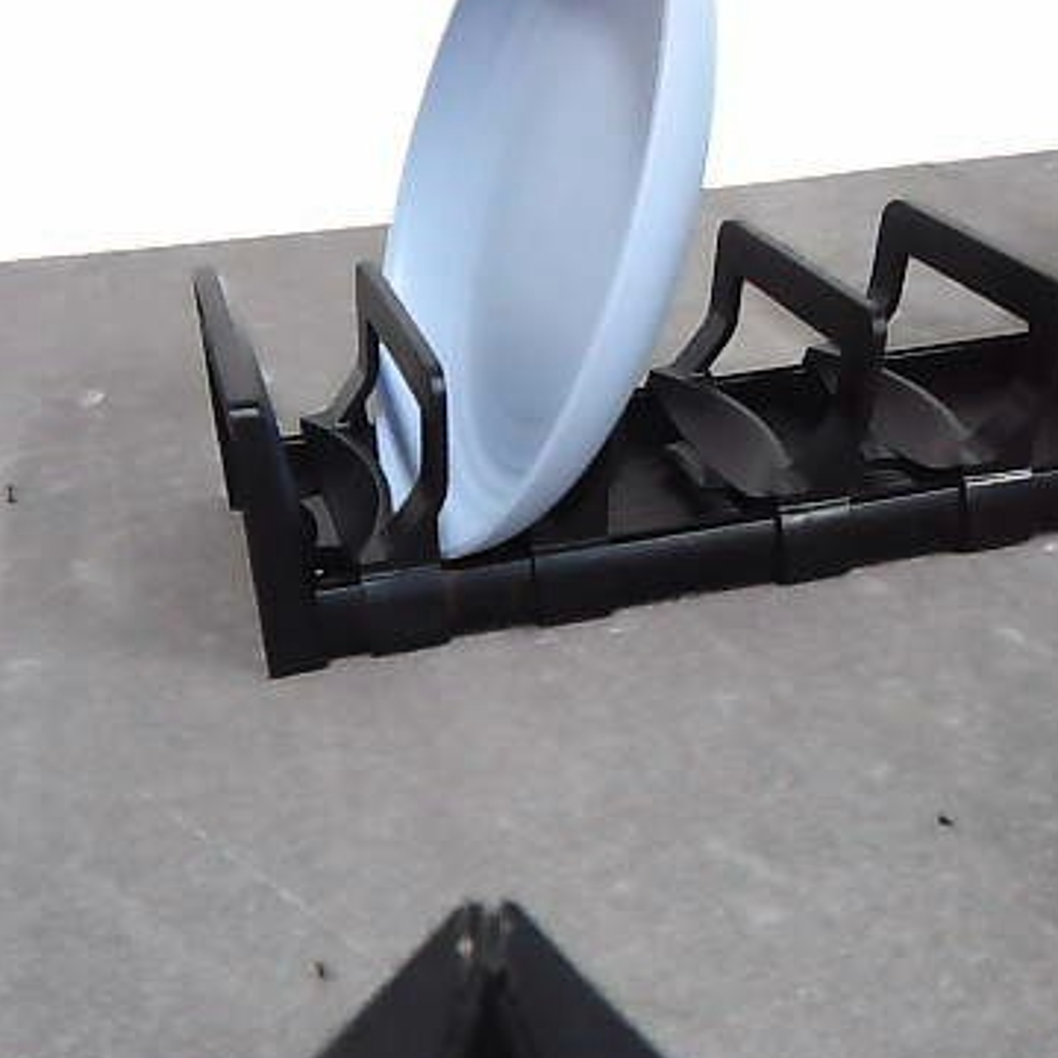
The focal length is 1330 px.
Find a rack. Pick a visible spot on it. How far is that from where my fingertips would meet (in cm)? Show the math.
Where the fingertips would meet: pixel (485, 947), depth ≈ 13.3 cm
Rack: pixel (833, 462), depth ≈ 39.8 cm
Ahead = object depth − fingertip depth = 39.8 − 13.3 = 26.5 cm
Right of the fingertips ≈ 10.3 cm
Down from the fingertips ≈ -9.1 cm
Distance = √(ahead² + right² + down²) = √(26.5² + 10.3² + (-9.1)²) = 29.9 cm
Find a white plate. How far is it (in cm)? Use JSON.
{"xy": [565, 119], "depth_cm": 39.5}
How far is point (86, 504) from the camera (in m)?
0.456
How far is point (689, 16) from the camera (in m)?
0.294
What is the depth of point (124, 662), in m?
0.377
